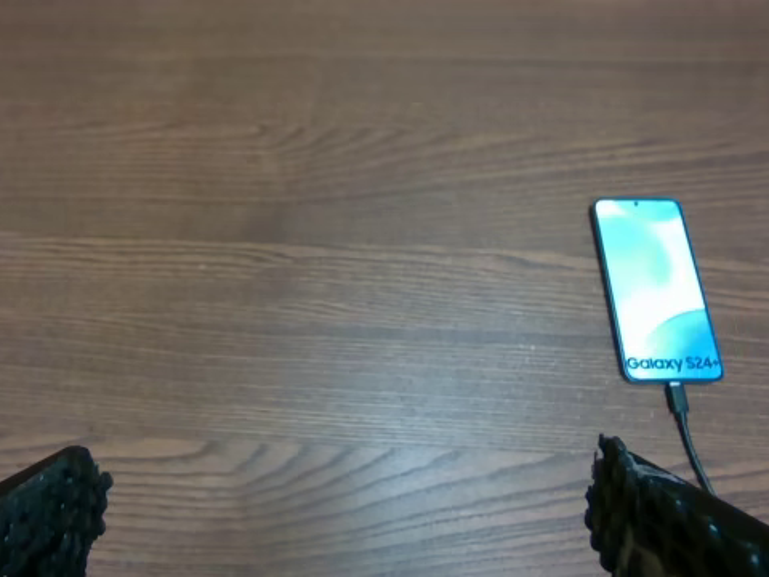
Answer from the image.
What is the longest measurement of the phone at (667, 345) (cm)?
15.5 centimeters
